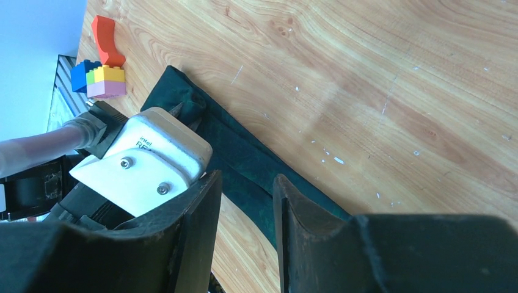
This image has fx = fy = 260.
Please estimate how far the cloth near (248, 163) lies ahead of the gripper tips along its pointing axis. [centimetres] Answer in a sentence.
To be level with the cloth near (248, 163), the gripper must still advance 6.9 centimetres.

